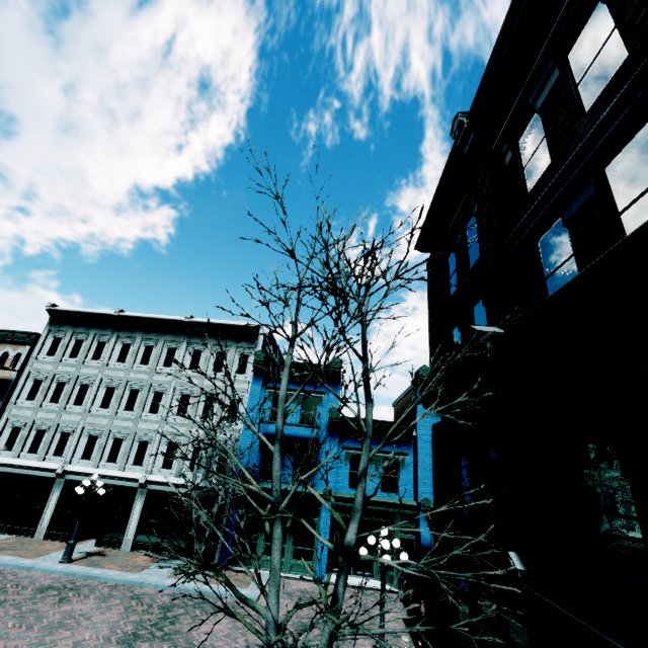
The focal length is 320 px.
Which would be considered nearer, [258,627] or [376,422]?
[258,627]

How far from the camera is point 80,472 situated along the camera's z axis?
61.5ft

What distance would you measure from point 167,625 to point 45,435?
15258mm

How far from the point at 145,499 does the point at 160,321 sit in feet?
35.7

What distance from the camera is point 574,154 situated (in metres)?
5.30

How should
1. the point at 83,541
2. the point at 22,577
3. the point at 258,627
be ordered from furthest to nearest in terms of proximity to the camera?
the point at 83,541 → the point at 22,577 → the point at 258,627

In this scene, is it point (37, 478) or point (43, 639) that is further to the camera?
point (37, 478)

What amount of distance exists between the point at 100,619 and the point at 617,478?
15239 mm

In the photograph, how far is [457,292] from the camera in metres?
10.8

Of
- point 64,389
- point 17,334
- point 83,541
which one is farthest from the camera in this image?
point 17,334

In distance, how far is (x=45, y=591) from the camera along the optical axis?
1226 centimetres

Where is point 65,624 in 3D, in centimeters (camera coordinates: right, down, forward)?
(-823, 955, 1030)

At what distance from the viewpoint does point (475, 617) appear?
7617 mm

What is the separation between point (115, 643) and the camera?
961cm

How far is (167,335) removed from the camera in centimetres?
2227

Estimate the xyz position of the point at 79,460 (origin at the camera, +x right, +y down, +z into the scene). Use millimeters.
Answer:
(-14540, 8098, 19266)

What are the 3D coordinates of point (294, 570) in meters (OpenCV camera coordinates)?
(-1.52, 12.56, 16.50)

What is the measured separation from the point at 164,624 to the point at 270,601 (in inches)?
358

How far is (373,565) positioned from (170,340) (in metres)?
18.3

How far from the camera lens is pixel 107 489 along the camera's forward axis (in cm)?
1992

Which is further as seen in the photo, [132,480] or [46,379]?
[46,379]

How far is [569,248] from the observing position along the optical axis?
577cm

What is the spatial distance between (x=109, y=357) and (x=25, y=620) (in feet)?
47.2
